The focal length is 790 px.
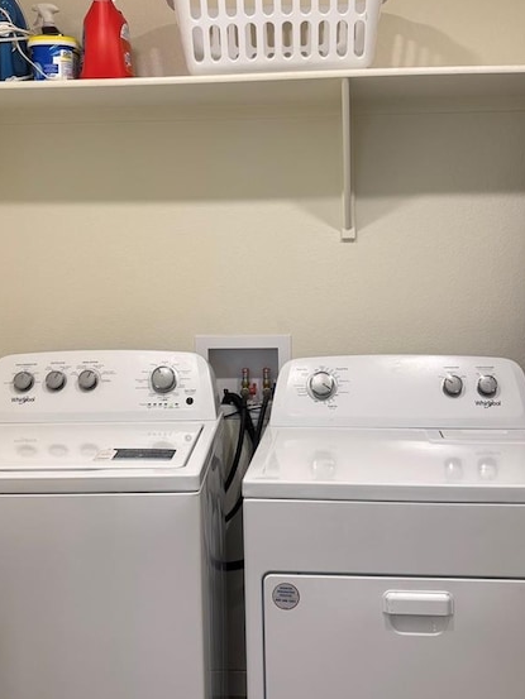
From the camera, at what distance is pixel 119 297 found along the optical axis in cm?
228

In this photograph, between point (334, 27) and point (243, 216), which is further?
point (243, 216)

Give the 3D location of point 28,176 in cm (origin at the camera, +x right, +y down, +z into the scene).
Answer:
(-68, -50, 224)

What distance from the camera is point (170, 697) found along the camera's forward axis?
64.8 inches

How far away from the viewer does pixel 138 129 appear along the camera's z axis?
2199 millimetres

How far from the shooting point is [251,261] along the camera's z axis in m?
2.23

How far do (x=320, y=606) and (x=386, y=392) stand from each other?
1.94 ft

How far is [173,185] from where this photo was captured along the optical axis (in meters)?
2.22

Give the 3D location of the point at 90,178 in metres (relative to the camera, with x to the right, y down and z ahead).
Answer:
(-0.50, -0.49, 2.23)

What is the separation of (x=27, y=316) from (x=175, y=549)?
3.26 feet

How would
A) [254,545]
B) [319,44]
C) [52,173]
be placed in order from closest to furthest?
1. [254,545]
2. [319,44]
3. [52,173]

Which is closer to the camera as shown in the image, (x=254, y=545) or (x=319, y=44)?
(x=254, y=545)

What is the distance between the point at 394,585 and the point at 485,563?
18 cm

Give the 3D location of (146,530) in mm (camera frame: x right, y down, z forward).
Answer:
(-234, 362, 1604)

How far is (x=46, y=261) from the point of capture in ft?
7.46

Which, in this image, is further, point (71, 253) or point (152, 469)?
point (71, 253)

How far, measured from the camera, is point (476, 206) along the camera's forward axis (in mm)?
2177

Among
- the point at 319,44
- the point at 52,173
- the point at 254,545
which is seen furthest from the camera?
the point at 52,173

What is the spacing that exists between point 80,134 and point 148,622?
52.8 inches

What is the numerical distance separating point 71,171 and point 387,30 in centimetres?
97

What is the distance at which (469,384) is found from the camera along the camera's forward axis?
1.97m

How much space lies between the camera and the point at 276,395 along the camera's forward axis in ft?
6.58

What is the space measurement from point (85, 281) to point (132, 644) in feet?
3.45
